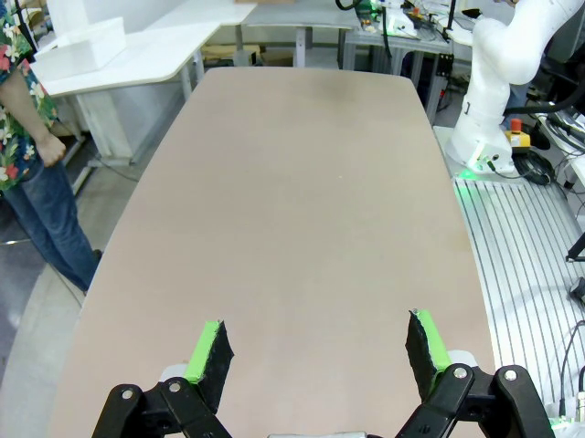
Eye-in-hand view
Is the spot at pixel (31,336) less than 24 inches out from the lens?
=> No
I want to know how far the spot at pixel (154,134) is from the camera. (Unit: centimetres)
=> 223.0 centimetres
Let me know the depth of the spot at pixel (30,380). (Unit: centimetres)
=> 110.8 centimetres
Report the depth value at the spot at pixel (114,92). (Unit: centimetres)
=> 167.9 centimetres
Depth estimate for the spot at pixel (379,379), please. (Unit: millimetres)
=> 377 millimetres
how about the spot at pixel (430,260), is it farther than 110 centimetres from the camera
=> No
